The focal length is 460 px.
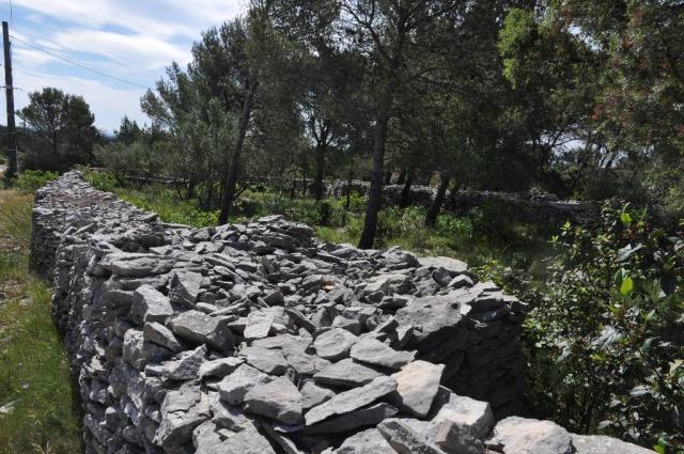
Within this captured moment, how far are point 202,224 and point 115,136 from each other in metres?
38.8

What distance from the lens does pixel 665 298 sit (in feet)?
7.70

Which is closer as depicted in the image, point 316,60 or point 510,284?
point 510,284

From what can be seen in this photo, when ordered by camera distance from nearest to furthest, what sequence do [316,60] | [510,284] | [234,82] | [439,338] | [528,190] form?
1. [439,338]
2. [510,284]
3. [316,60]
4. [528,190]
5. [234,82]

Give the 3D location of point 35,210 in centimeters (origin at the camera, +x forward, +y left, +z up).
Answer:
(1271, 838, 44)

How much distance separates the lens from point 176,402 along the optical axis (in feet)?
9.36

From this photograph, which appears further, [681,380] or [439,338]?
[439,338]

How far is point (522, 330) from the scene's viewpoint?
5133mm

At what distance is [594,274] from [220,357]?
341 centimetres

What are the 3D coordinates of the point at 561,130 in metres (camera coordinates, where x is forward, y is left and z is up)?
(25.75, -12.18, 5.33)

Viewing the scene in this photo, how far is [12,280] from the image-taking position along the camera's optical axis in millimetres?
11102

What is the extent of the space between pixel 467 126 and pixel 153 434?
41.5 ft

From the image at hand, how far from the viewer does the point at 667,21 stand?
7.84 m

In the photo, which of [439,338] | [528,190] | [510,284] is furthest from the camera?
[528,190]

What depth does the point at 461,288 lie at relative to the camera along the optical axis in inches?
201

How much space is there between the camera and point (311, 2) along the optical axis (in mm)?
12445

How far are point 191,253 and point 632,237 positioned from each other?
4422 millimetres

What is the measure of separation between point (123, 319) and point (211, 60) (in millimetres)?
29044

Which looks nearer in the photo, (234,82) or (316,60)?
(316,60)

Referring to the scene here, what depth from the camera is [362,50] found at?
12500mm

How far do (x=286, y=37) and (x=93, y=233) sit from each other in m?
7.45

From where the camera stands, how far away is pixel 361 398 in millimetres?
2713

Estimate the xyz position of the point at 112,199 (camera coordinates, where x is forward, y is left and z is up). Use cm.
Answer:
(1293, 638, 77)
